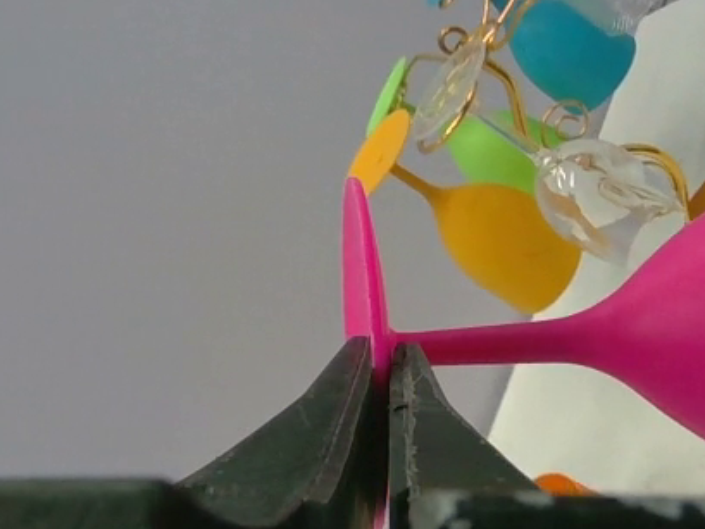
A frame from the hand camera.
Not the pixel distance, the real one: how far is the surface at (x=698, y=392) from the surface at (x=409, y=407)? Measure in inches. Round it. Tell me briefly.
~3 in
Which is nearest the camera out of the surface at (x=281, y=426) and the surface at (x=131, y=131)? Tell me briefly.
Pretty sure it's the surface at (x=281, y=426).
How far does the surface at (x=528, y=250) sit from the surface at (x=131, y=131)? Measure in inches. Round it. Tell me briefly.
Approximately 16 in.
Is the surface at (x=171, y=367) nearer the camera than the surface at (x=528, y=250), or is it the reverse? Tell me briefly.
Looks like the surface at (x=528, y=250).
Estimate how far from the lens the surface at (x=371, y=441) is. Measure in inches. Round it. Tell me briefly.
Close to 5 in.
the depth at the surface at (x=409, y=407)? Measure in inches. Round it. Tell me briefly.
Close to 4 in.
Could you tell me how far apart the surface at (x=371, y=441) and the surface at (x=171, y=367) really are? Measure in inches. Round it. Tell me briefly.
About 25 in.
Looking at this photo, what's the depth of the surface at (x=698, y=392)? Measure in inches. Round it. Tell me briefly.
It's 6 in away.
